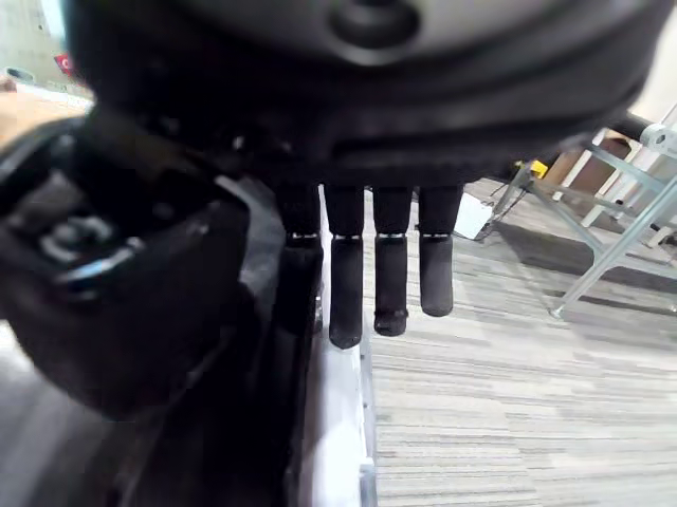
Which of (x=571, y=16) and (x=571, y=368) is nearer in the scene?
(x=571, y=16)

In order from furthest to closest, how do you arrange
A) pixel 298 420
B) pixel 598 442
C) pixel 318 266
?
1. pixel 598 442
2. pixel 318 266
3. pixel 298 420

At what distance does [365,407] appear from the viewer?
0.402 ft

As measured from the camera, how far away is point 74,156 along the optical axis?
0.054 m

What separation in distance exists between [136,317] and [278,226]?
0.274 feet

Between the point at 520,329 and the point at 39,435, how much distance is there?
1242 mm

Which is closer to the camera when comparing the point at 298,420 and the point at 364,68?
the point at 364,68

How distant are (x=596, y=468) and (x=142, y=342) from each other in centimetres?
114.5

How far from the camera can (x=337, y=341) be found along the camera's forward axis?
0.341ft

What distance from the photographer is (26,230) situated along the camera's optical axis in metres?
0.052

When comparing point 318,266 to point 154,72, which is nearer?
point 154,72

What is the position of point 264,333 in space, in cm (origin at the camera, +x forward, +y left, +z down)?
(9.6, 2.4, 2.2)

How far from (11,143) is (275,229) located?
0.090 m

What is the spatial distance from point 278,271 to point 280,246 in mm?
10

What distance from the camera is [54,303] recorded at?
53mm

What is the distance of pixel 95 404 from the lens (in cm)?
6.6

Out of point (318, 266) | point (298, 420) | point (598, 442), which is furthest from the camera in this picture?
point (598, 442)

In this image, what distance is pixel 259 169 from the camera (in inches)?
2.56

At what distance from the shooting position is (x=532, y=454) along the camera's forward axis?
2.602 ft

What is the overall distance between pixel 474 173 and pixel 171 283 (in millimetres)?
67

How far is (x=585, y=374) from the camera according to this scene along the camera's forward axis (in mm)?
1035

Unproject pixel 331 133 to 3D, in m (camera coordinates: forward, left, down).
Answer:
(0.056, 0.002, -0.022)

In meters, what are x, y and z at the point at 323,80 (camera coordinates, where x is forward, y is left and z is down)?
(0.047, 0.003, -0.026)
